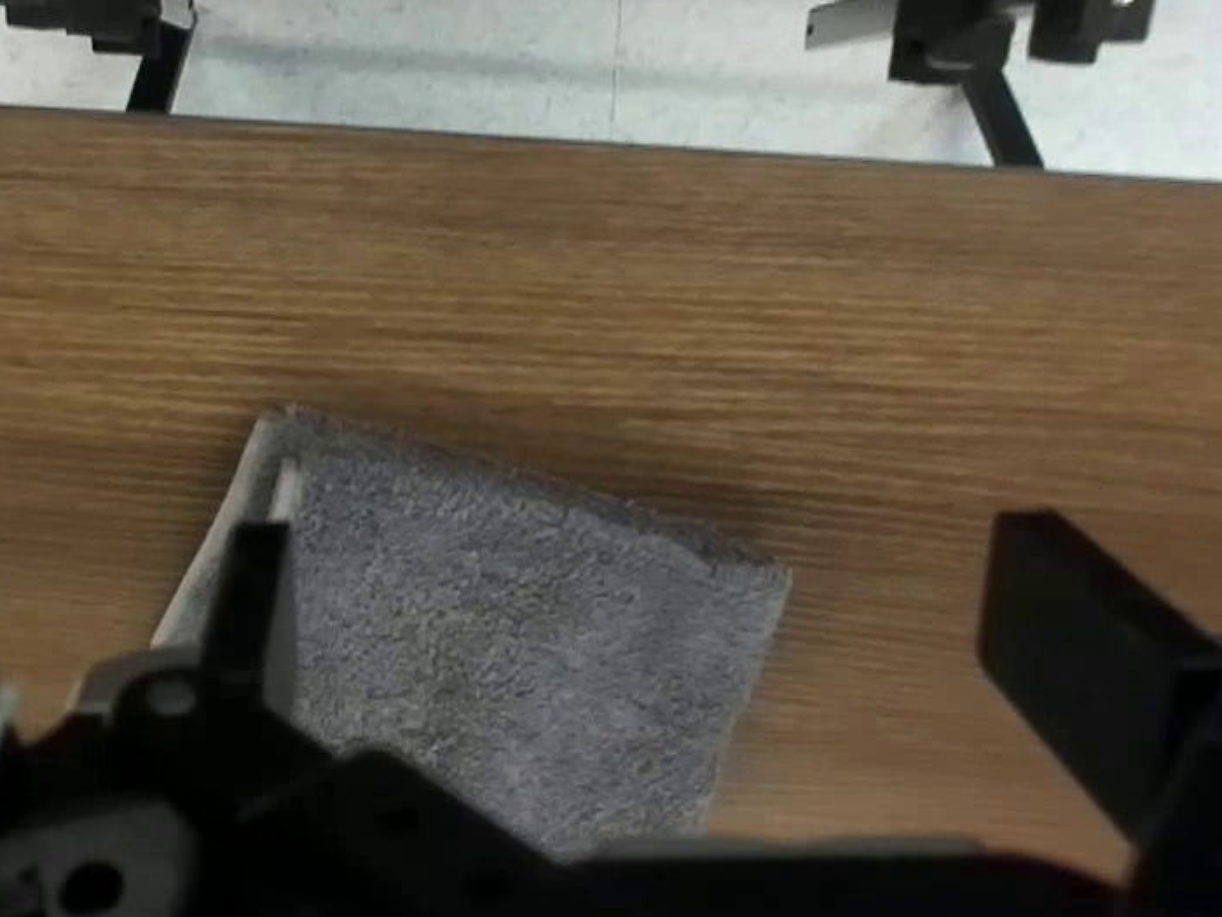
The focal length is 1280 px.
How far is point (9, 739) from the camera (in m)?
0.109
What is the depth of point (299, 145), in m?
0.388
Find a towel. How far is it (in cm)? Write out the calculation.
Pixel: (515, 627)
Endpoints: (223, 498), (731, 739)
Span in pixels = √((731 - 223)² + (739 - 498)²) = 562 px
Physical span ≈ 17.6 cm
Distance = focal length × physical span / span in pixels = 1280 × 17.6 / 562 = 40.1 cm
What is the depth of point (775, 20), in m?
1.048
